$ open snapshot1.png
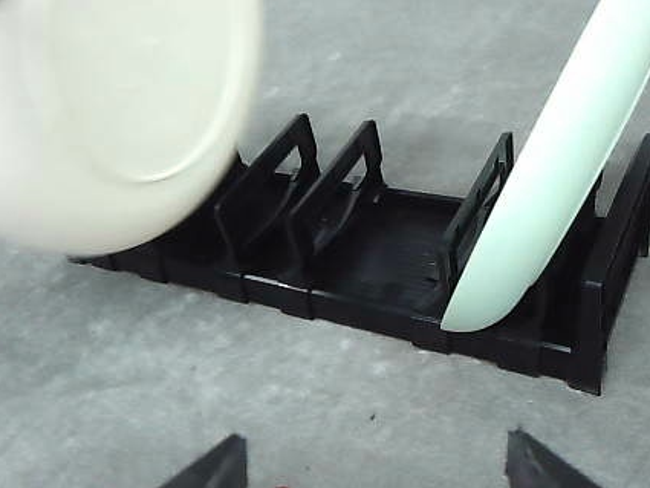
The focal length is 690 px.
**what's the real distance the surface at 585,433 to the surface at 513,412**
About 3.6 cm.

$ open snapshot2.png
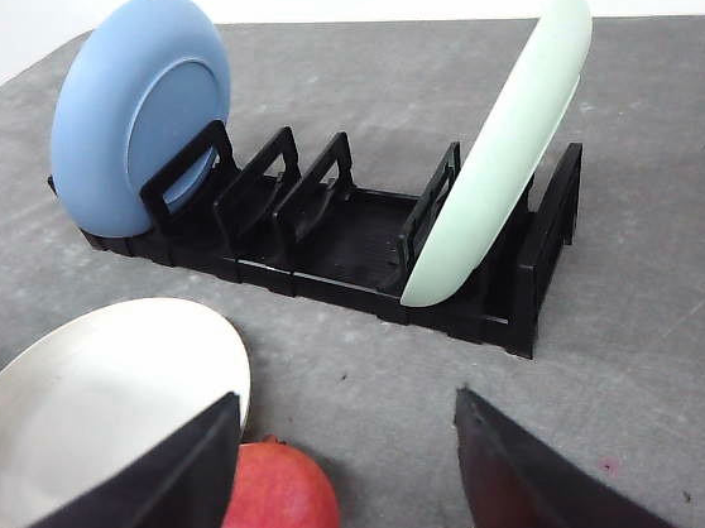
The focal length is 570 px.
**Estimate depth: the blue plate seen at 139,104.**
It's about 39.5 cm away.

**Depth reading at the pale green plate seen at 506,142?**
24.6 cm.

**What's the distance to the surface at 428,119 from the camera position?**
56.6 cm or so.

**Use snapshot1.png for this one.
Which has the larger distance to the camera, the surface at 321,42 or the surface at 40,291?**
The surface at 321,42, by depth.

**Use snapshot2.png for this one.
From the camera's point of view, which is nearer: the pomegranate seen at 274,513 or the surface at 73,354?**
That's the pomegranate seen at 274,513.

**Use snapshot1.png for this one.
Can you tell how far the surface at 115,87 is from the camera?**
It's roughly 31.9 cm from the lens.

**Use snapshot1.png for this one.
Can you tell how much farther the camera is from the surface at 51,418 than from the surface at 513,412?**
About 8.1 cm.

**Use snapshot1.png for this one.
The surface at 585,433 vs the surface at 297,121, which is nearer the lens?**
It looks like the surface at 585,433 is nearer.

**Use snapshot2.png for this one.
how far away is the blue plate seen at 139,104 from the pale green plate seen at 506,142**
I'd say 26.5 cm.

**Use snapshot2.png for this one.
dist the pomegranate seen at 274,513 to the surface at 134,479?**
17.4 cm

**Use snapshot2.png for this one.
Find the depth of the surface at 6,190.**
About 63.9 cm.

